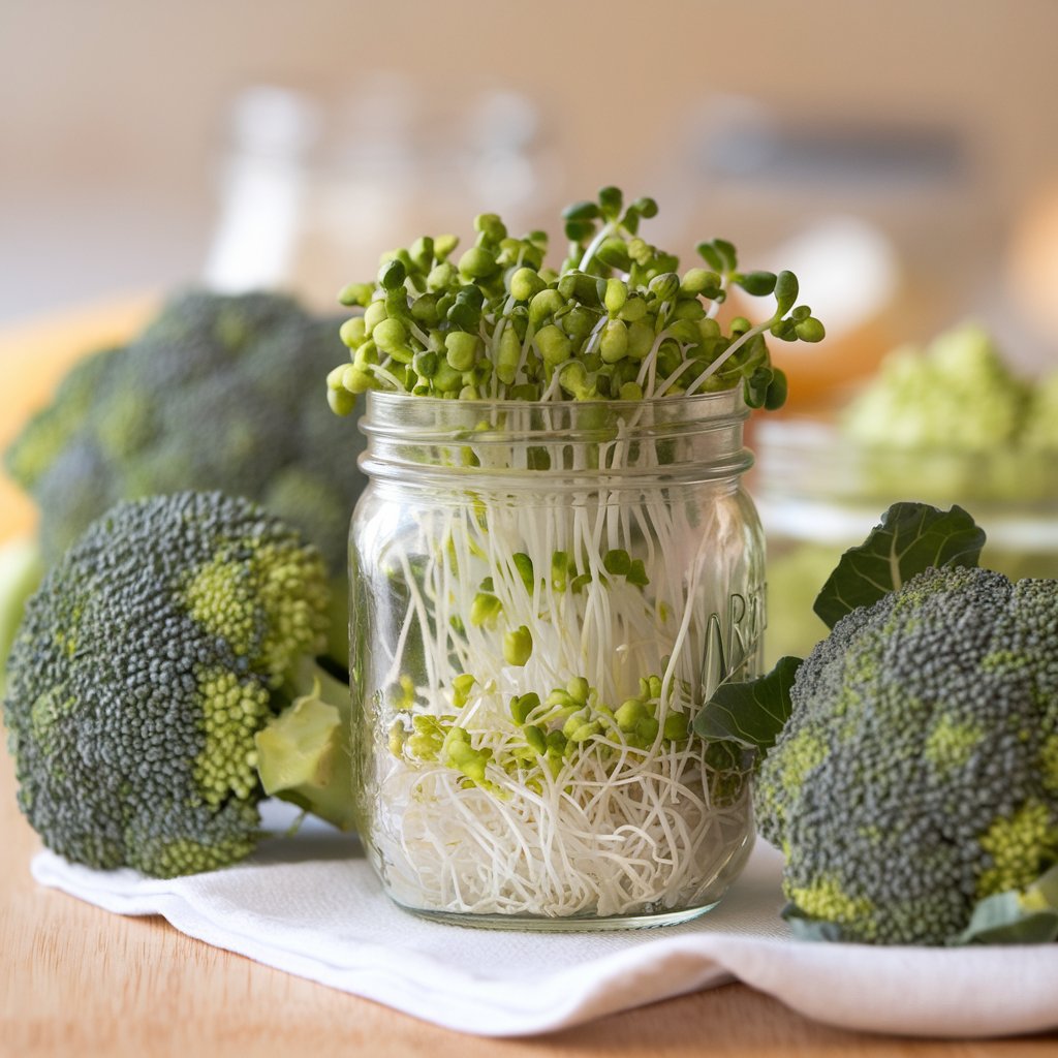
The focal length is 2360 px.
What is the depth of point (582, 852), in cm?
46.3
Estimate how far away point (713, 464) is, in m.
0.476
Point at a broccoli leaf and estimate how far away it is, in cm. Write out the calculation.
Pixel: (898, 556)
Opposite edges: (813, 607), (970, 518)
Size in the image = √((970 − 813)² + (607 − 518)²) = 180 px
Physical size ≈ 3.7 cm
Distance = focal length × physical size / size in the image = 2360 × 3.7 / 180 = 48.5 cm
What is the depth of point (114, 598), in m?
0.505
